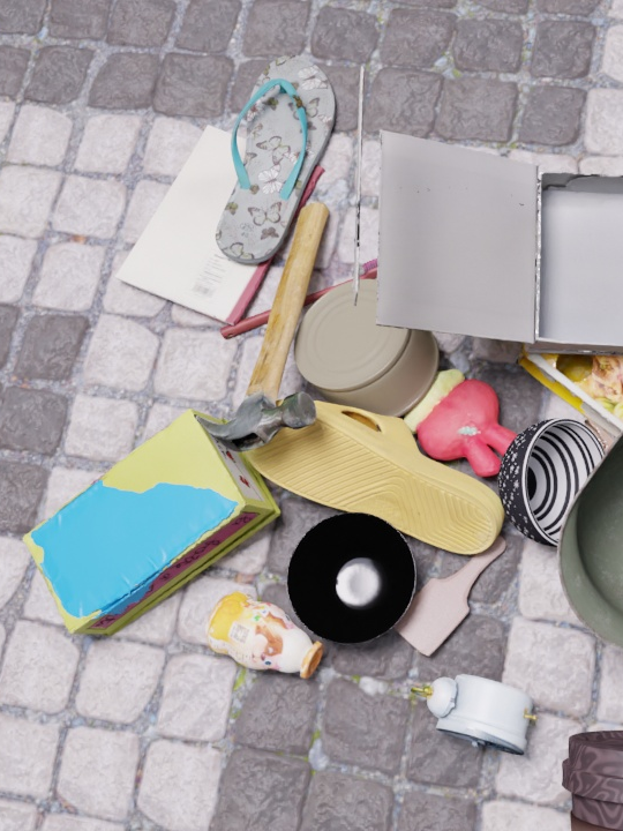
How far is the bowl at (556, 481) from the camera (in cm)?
100.2
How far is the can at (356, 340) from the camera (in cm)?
104.9
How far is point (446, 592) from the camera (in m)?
1.015
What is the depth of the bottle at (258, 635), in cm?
100.5
